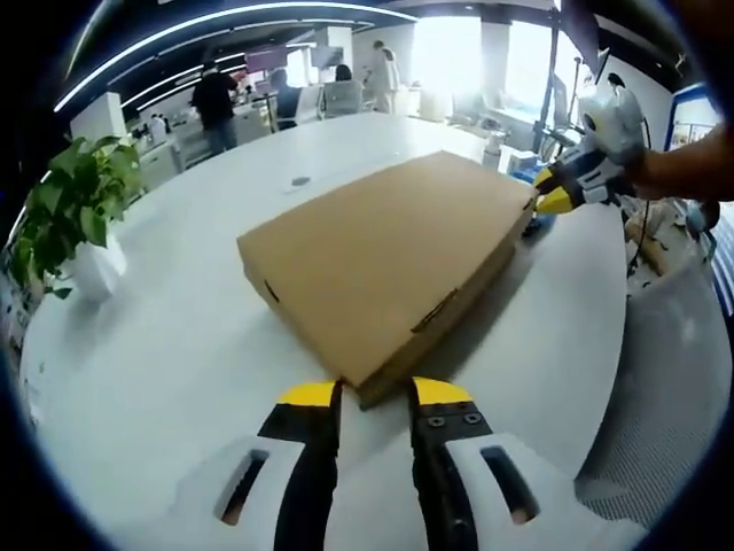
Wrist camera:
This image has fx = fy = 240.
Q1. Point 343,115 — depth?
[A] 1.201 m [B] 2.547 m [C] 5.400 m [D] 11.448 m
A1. [B] 2.547 m

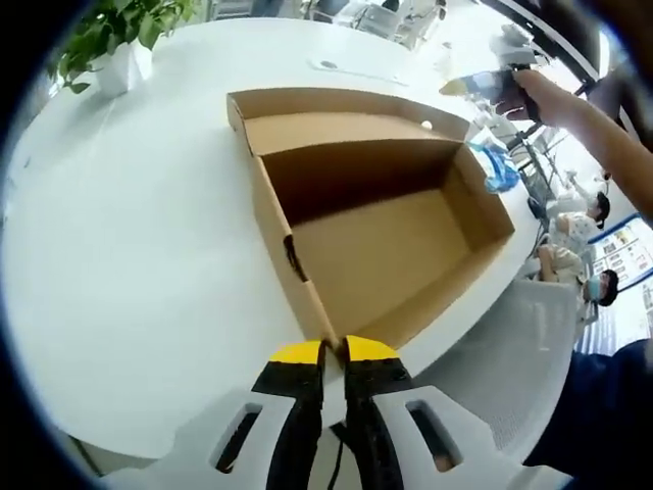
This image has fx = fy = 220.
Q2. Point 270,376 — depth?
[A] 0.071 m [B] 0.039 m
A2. [A] 0.071 m

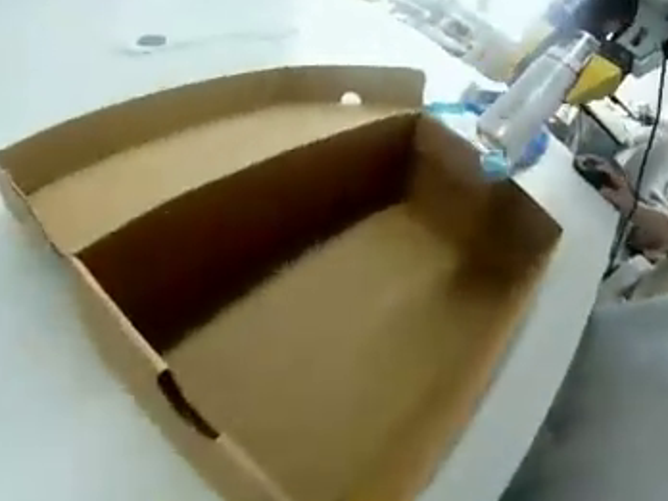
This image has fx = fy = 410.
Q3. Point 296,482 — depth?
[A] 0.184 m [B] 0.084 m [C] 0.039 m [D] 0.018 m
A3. [A] 0.184 m

